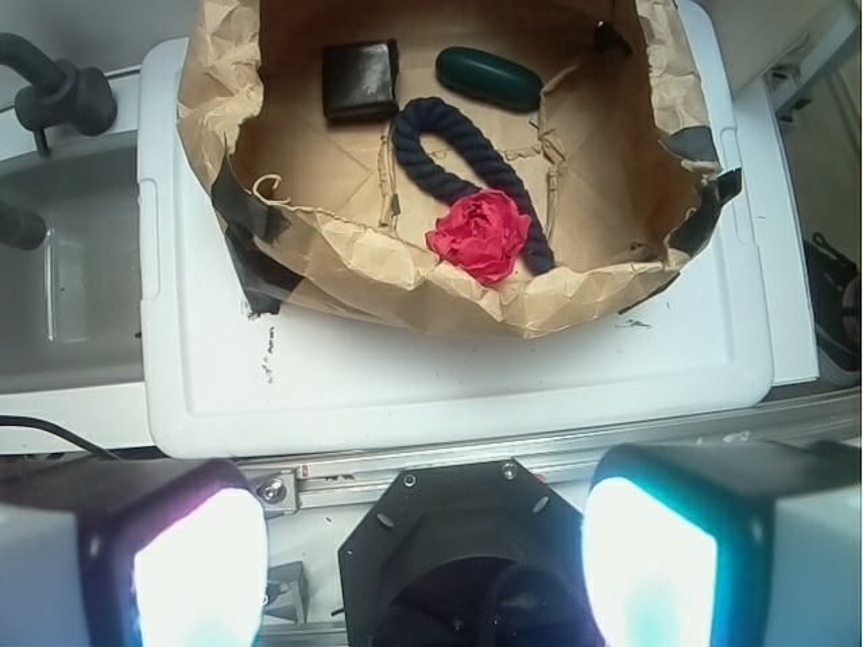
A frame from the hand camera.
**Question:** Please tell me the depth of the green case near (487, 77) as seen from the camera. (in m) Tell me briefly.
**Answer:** The green case near (487, 77) appears at a camera distance of 0.274 m.

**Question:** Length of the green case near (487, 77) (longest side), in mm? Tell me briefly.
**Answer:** The span of the green case near (487, 77) along its longest direction is 70 mm.

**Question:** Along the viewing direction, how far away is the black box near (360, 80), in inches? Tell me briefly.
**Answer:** Looking through the camera, the black box near (360, 80) is about 10.6 in away.

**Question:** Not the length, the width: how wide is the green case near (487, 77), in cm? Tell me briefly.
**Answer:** To fit around the green case near (487, 77), the fingers should spread 2.9 cm.

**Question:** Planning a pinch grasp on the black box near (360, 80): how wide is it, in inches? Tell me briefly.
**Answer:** In reality, the black box near (360, 80) is 1.8 in wide.

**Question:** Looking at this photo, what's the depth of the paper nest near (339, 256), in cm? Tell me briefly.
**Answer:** The z-distance from the camera to the paper nest near (339, 256) is 17.0 cm.

